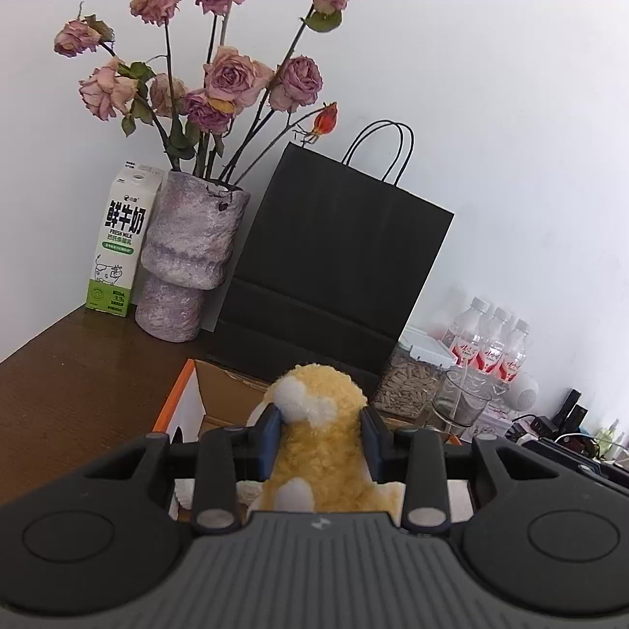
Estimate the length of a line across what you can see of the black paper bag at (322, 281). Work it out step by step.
Real size ~ 25.4 cm
Edge pixels: (243, 248), (408, 318)
Apparent size = sqrt((408 - 243)**2 + (318 - 248)**2) = 179 px
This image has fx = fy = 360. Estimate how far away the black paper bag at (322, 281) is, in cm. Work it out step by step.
Depth = focal length * real size / apparent size = 360 * 25.4 / 179 = 51.1 cm
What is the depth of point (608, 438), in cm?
72.1
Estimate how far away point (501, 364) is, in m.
0.644
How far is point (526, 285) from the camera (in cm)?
64.6
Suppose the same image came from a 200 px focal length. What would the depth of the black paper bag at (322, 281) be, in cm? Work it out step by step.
Depth = focal length * real size / apparent size = 200 * 25.4 / 179 = 28.4 cm
